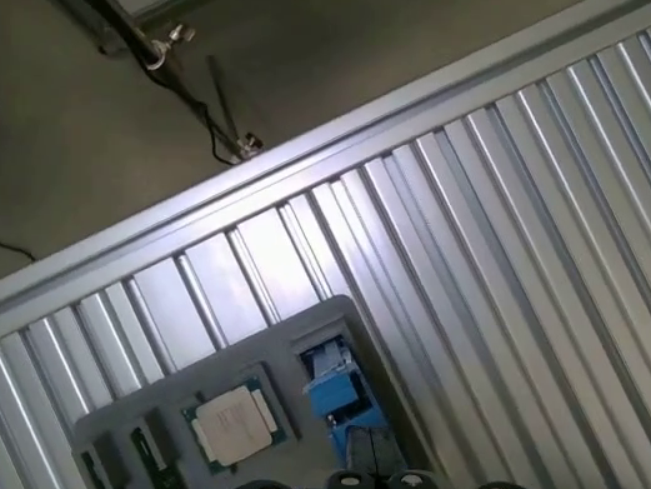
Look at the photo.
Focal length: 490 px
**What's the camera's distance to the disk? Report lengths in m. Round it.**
It's about 0.17 metres away.

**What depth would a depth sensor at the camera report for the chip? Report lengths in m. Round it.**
Close to 0.31 metres.

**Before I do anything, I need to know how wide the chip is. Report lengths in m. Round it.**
Around 0.05 metres, I'd say.

